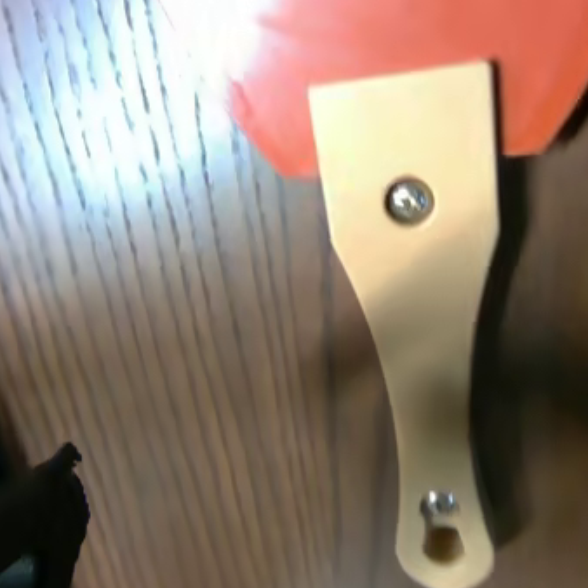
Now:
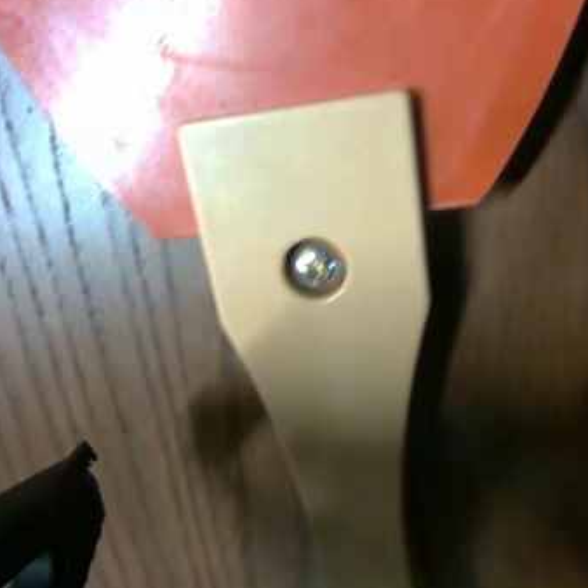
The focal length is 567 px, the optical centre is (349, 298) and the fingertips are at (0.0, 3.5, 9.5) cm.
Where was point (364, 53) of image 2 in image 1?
[453, 29]
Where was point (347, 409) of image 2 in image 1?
[427, 316]
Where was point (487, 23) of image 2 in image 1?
[554, 6]
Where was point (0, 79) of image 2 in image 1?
[158, 51]
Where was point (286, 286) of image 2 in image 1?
[385, 216]
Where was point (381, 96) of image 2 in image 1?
[469, 66]
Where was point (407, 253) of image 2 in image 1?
[483, 192]
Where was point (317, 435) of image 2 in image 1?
[399, 332]
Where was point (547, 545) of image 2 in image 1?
[583, 436]
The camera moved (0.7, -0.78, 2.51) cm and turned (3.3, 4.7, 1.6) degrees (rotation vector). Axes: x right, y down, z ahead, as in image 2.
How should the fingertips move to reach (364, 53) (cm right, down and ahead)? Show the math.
Match in image 1: (453, 29)
Lens distortion: small
With the camera's turn undone = (453, 29) rotated by (-3.3, -4.7, -1.6) degrees = (397, 69)
Disparity in x = 397 - 364 = 33 px
Pixels from centre = 397 - 349 = 48 px
Depth = (focal length * move right - pixels from centre * move ahead) / disparity = (567 * 0.7 - 48 * 2.51) / 33 = (396.9 - 120.48) / 33 = 276.42 / 33 = 8.4 cm
Right of the camera = (x - centre x) * depth / focal length = (364 - 349) * 8.4 / 567 = 0.2 cm
Down from the camera = (y - centre y) * depth / focal length = (53 - 298) * 8.4 / 567 = -3.6 cm
Offset = (right, down, depth) - fingertips = (0.2, -3.6, 8.4) - (0.0, 3.5, 9.5) = (0.2, -7.1, -1.1) cm
Between the fingers? no
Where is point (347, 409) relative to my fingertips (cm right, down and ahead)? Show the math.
Match in image 1: (427, 316)
Lens distortion: small
With the camera's turn undone = (427, 316) rotated by (-3.3, -4.7, -1.6) degrees = (381, 347)
Disparity in y = 347 - 409 = -62 px
Pixels from centre = 347 - 298 = 49 px
Depth = (focal length * move down - pixels from centre * move ahead) / disparity = (567 * (-0.78) - 49 * 2.51) / (-62) = (-442.26 - 122.99) / (-62) = -565.25 / (-62) = 9.1 cm
Right of the camera = (x - centre x) * depth / focal length = (347 - 349) * 9.1 / 567 = 0.0 cm
Down from the camera = (y - centre y) * depth / focal length = (409 - 298) * 9.1 / 567 = 1.8 cm
Offset = (right, down, depth) - fingertips = (0.0, 1.8, 9.1) - (0.0, 3.5, 9.5) = (0.0, -1.7, -0.4) cm
Between the fingers? maybe
